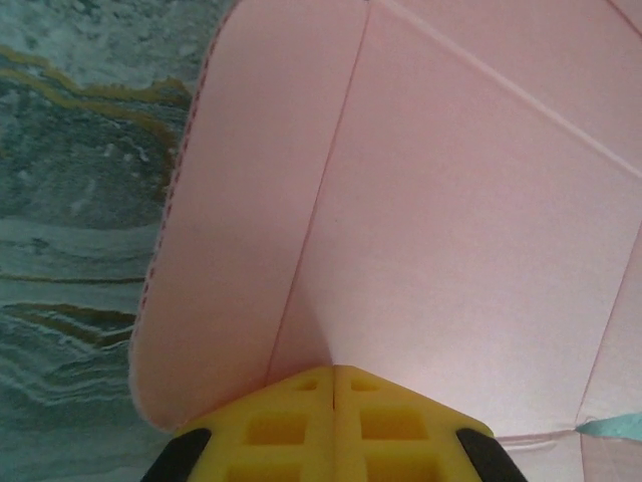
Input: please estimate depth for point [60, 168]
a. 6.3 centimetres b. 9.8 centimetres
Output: a
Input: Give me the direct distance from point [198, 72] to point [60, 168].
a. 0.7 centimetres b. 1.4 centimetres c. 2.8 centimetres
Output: c
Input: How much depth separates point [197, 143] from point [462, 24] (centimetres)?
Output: 2.2 centimetres
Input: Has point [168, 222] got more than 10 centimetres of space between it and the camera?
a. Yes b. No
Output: b
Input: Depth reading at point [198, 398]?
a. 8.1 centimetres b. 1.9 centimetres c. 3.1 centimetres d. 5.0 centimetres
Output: a
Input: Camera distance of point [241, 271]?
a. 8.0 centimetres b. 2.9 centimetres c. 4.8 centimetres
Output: a
